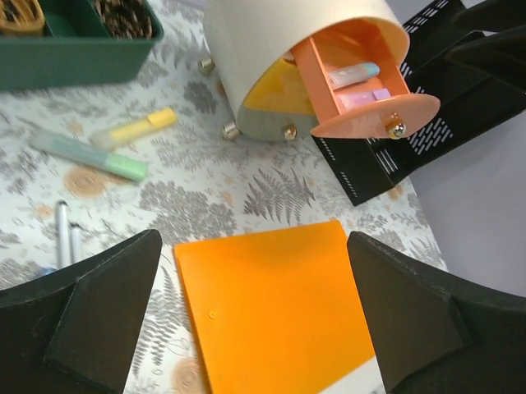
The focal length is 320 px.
If someone accidentally deleted half the image and the green highlighter @ (59,145) survived, which half went, left or right?
Right
If each half of the frame held a separate inventory, which half's inventory, right or left, would contain the yellow highlighter @ (108,139)?
Left
If someone accidentally deleted half the image and the yellow highlighter @ (108,139) vanished, which half went, left or right?
Left
